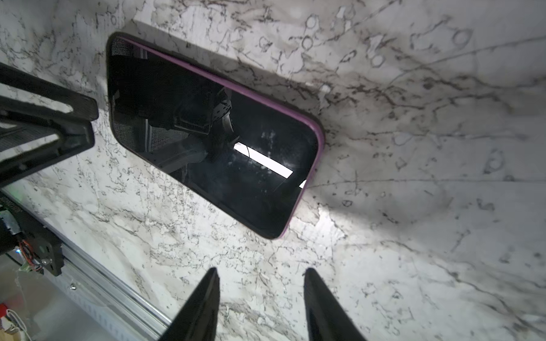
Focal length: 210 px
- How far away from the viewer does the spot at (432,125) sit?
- Around 94 millimeters.
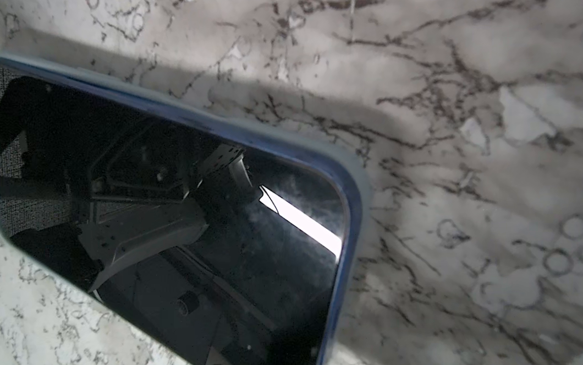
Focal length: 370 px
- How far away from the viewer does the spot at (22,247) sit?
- Around 146 millimeters.
